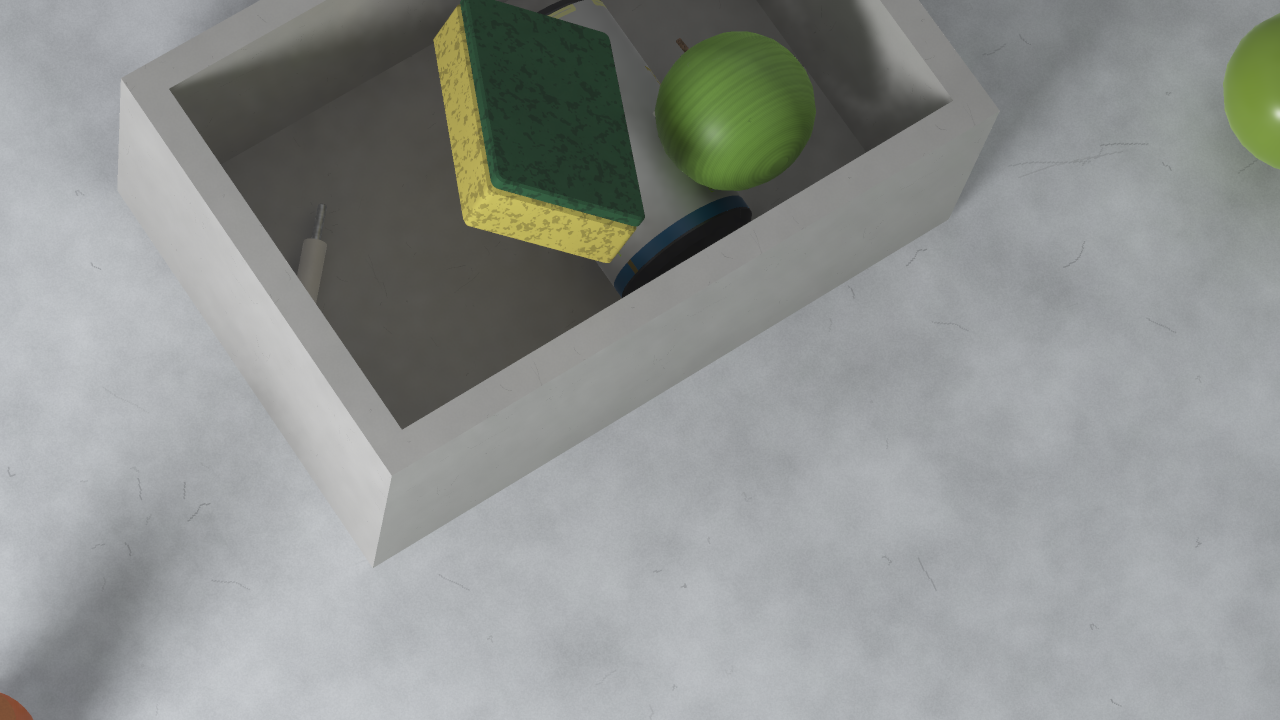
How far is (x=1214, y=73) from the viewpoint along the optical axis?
210.4 cm

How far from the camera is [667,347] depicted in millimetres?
1958

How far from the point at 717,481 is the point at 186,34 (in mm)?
303

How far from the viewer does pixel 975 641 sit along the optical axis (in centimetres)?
199.9

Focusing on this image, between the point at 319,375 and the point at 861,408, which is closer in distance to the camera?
the point at 319,375

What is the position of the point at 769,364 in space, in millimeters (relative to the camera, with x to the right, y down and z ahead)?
(56, 2, 2031)

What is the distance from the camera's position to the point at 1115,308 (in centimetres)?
205.9

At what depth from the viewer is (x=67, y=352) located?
78.60 inches

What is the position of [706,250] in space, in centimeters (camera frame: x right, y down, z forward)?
(2.7, -4.4, 191.6)

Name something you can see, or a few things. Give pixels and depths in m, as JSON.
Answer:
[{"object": "plug", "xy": [313, 256], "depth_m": 2.010}]

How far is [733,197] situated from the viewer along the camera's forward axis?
199.2 cm

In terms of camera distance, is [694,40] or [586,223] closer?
[586,223]

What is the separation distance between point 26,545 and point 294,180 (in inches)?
7.83

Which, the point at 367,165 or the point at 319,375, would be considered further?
the point at 367,165

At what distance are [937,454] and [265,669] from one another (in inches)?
11.93

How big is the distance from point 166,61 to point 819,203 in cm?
27.1

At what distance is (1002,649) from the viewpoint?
6.558ft

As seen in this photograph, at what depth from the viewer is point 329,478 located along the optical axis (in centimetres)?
196.2
